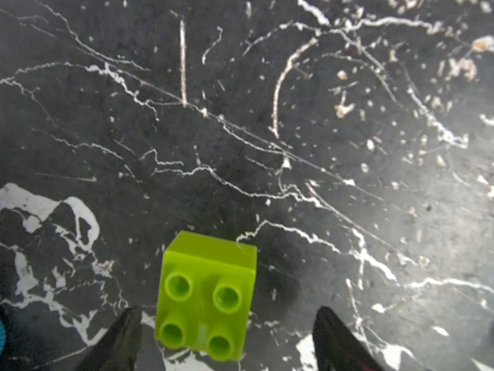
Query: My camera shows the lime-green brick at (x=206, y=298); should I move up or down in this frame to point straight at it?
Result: up
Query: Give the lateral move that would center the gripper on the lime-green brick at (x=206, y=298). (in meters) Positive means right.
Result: -0.008
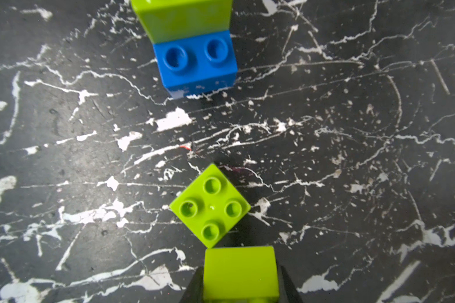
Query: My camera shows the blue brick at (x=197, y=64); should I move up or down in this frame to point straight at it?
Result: up
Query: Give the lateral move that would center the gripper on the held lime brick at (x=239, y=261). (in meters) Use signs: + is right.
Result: -0.002
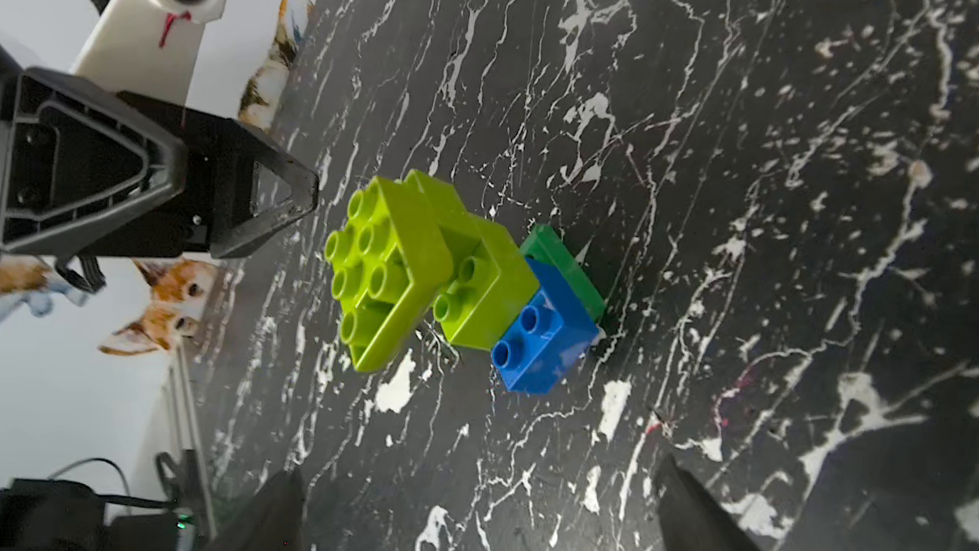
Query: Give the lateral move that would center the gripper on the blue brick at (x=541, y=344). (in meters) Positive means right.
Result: 0.018
